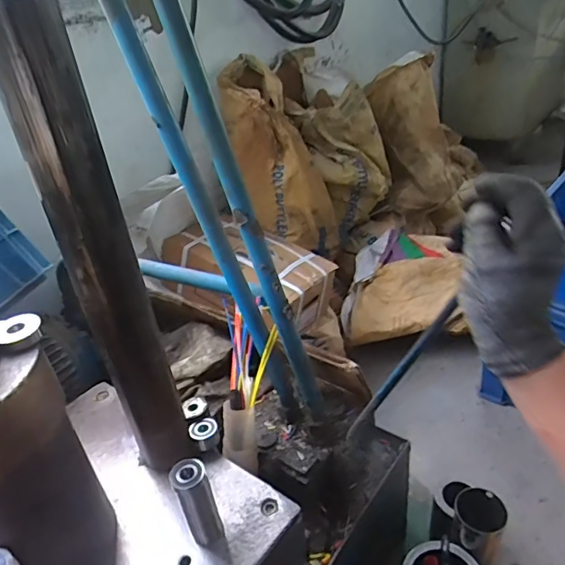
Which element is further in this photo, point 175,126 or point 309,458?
point 309,458

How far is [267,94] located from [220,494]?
1.090 meters

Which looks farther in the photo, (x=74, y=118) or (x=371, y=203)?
(x=371, y=203)

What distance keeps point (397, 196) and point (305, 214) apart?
1.518ft

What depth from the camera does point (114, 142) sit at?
3.587 ft

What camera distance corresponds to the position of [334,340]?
4.076 feet

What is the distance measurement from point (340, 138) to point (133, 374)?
1.153 metres

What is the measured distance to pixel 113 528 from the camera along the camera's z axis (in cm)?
54.2

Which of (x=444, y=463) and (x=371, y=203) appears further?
(x=371, y=203)

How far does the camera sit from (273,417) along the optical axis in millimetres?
776

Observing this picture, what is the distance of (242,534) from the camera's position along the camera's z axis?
1.772 feet

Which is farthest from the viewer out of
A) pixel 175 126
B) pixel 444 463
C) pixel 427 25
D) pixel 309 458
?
pixel 427 25

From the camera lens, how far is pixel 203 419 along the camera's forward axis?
645 mm

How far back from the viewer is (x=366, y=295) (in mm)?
1443

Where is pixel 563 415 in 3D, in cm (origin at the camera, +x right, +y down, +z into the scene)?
(20.2, 9.5, 35.8)

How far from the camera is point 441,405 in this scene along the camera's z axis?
47.54 inches

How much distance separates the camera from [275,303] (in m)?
0.626

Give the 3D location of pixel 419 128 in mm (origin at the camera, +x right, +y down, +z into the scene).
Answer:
(442, -494, 1607)

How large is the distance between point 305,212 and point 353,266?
0.910ft

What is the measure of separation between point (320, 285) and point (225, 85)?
57.7cm

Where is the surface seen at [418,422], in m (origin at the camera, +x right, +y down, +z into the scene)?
(0.333, 0.345, 1.224)

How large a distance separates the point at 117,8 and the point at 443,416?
1.070 meters

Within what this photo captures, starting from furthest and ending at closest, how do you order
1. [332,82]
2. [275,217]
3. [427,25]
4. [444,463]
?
[427,25]
[332,82]
[275,217]
[444,463]
